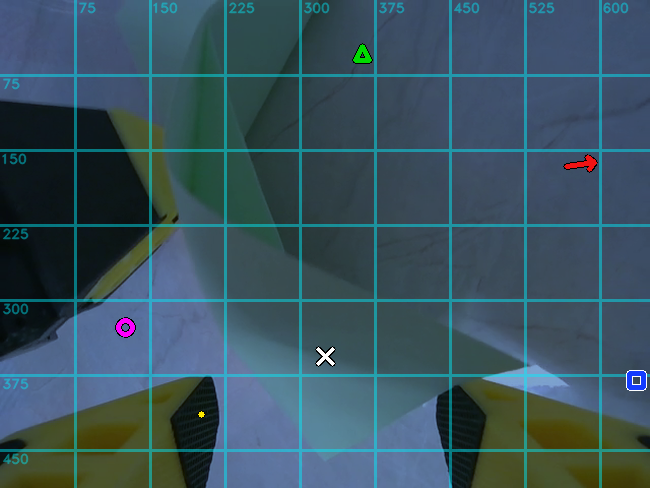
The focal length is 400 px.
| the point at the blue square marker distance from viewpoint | 4 in. |
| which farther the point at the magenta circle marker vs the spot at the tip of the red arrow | The point at the magenta circle marker. |
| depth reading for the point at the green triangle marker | 4 in. |
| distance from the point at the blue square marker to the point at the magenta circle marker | 9 in. |
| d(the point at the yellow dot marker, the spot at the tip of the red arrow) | 4 in. |
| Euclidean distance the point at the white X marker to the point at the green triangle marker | 3 in. |
